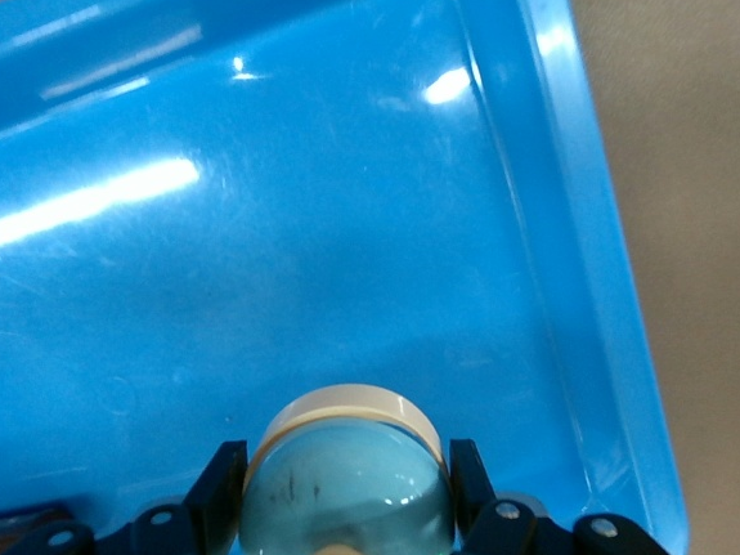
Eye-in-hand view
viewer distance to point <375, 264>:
0.19 metres
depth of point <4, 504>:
0.22 metres
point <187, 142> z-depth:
0.18 metres
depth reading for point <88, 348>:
0.20 metres
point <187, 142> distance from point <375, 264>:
0.08 metres
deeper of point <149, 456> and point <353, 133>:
point <149, 456>
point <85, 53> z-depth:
0.16 metres
